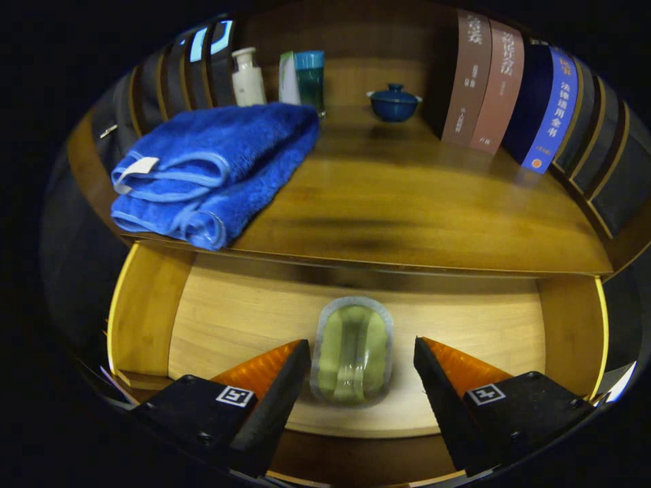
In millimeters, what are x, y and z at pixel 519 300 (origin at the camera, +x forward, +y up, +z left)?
(188, -80, -236)

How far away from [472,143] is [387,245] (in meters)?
0.202

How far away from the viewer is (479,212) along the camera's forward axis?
0.142 m

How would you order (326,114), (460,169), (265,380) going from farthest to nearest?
(326,114) > (460,169) > (265,380)

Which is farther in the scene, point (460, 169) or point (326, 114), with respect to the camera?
point (326, 114)

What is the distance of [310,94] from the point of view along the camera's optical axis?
238 millimetres

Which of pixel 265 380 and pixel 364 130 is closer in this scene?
pixel 265 380

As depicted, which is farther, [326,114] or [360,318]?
[326,114]

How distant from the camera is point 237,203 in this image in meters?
0.142

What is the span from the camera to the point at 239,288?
0.248 m

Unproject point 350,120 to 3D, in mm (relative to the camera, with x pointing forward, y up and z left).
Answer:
(271, 204, -27)

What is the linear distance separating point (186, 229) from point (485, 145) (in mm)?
314

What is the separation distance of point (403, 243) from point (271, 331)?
0.170 m

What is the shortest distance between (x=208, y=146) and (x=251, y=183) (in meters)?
0.050

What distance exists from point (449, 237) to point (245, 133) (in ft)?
0.561

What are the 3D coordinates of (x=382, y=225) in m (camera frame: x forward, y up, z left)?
(0.144, 0.014, -0.037)

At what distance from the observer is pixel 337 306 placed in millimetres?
200

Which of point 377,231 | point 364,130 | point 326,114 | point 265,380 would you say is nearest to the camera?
point 265,380

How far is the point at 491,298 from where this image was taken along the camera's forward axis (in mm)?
197

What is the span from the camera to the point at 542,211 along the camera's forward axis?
13.4 cm

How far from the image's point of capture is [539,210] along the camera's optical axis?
0.444ft

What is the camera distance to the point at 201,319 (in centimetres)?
23.1

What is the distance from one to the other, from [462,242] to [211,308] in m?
0.273
